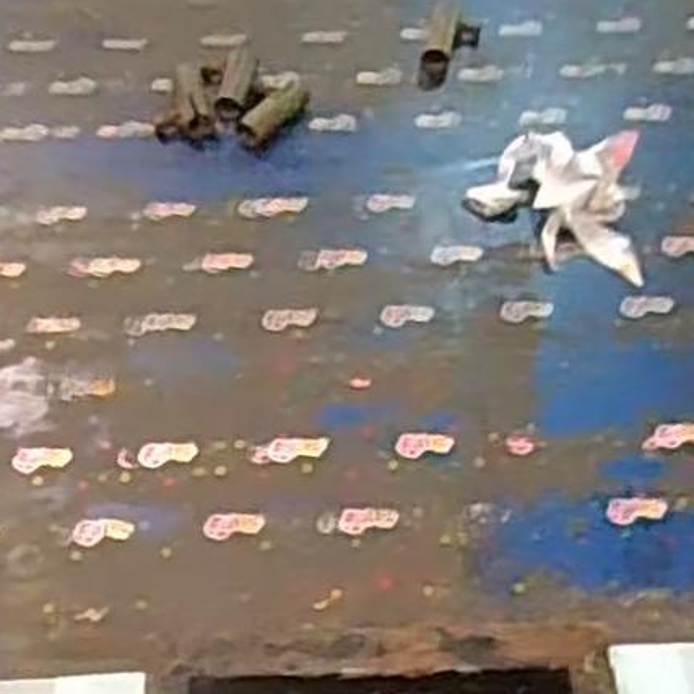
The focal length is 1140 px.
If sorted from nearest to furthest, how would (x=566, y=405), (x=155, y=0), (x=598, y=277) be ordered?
(x=566, y=405) < (x=598, y=277) < (x=155, y=0)

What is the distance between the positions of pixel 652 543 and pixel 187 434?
10.84 inches

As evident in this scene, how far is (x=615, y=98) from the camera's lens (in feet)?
2.929

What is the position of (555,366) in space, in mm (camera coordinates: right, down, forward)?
(128, 13, 720)

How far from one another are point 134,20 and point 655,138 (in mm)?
414

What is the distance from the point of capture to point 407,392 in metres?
0.704

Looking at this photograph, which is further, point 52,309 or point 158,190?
point 158,190

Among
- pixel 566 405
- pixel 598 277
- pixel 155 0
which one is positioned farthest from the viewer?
pixel 155 0

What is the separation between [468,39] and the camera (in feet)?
3.046

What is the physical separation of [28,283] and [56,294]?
22mm

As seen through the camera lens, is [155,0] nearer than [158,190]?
No

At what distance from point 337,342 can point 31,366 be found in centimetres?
19.3

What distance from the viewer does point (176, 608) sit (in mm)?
599

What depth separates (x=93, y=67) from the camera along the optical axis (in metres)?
0.898

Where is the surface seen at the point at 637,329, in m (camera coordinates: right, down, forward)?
(0.184, -0.010, 0.745)

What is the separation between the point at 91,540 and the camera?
24.61 inches

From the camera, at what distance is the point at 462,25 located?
936mm

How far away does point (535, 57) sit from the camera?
923 mm

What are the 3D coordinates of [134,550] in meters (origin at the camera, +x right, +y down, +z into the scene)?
(-0.119, 0.113, 0.622)

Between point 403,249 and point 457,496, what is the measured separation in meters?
0.200

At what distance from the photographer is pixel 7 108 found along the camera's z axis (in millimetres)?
869

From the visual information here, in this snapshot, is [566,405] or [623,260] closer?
[566,405]

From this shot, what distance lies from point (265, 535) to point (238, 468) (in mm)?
48
